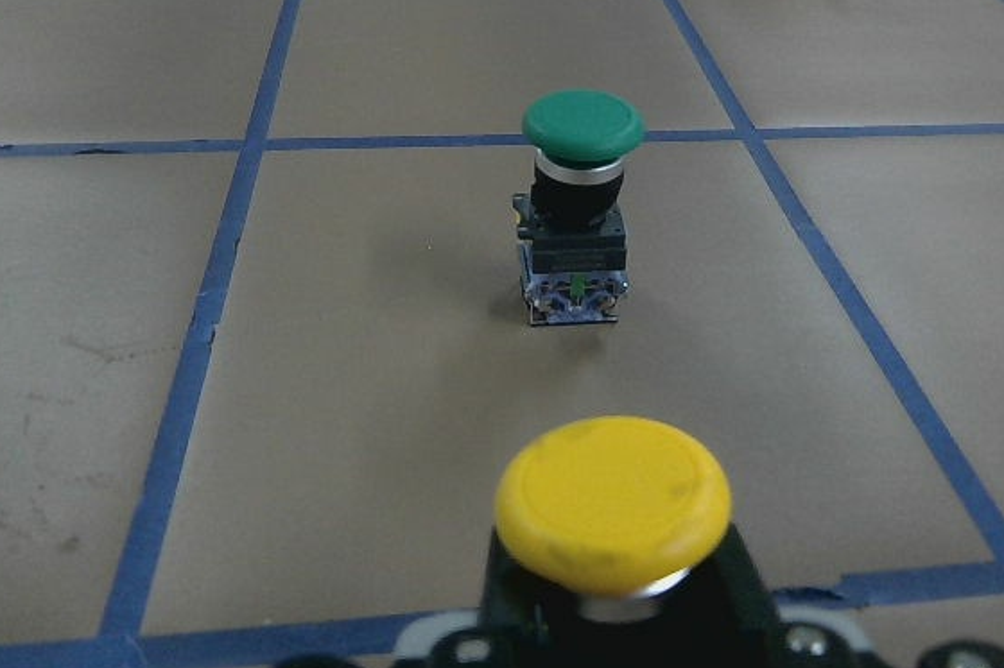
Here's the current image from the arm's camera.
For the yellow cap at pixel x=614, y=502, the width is 0.038 metres.
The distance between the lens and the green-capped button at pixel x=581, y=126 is 0.258 metres.
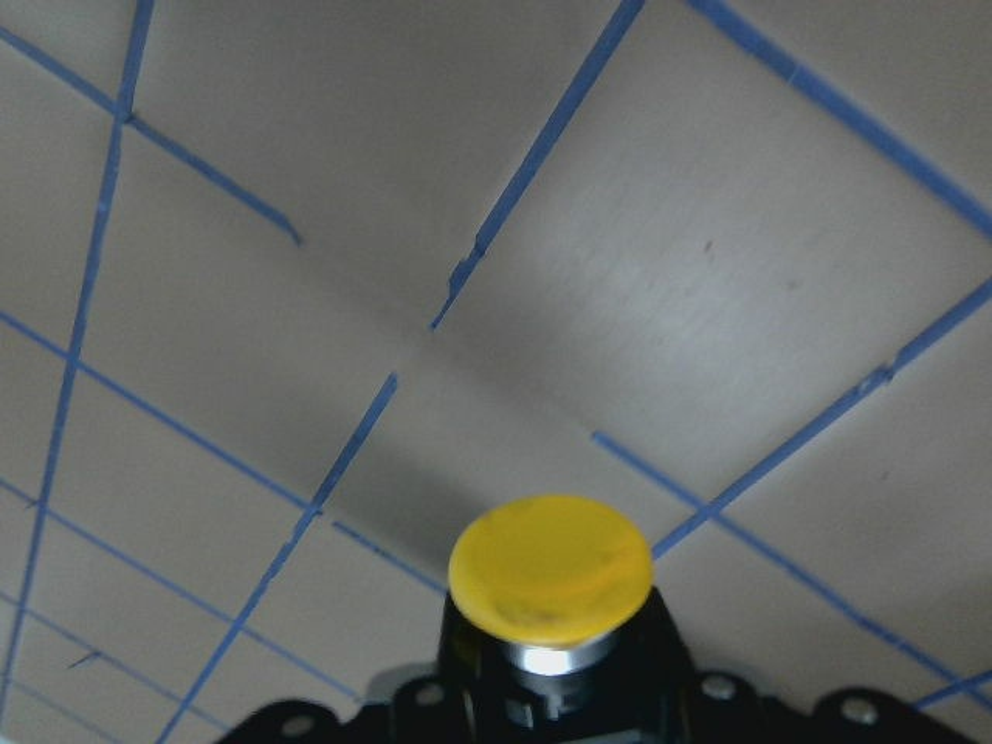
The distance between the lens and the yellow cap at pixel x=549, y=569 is 0.149 metres.
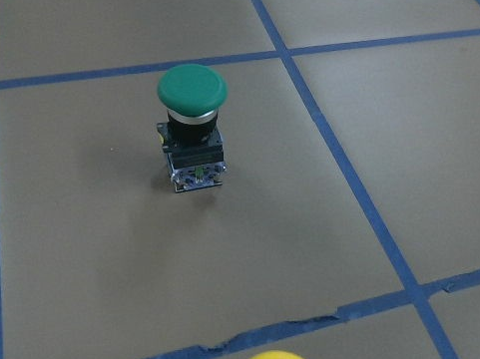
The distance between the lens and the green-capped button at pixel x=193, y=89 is 0.256 metres.
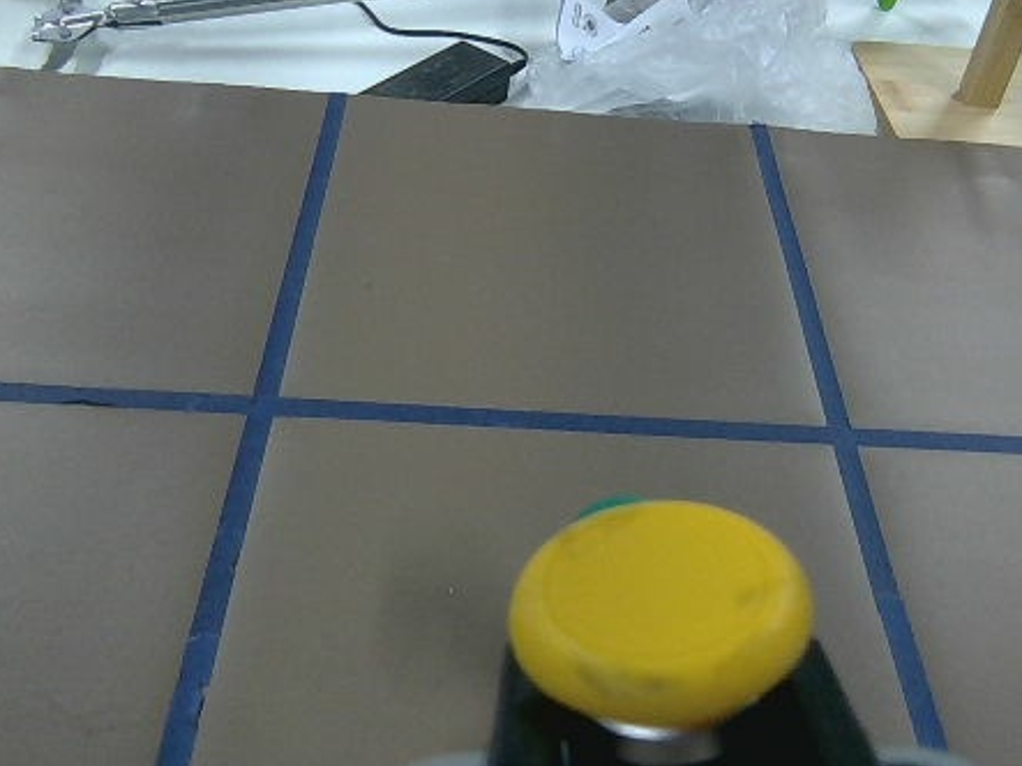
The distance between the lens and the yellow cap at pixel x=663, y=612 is 0.142 metres.
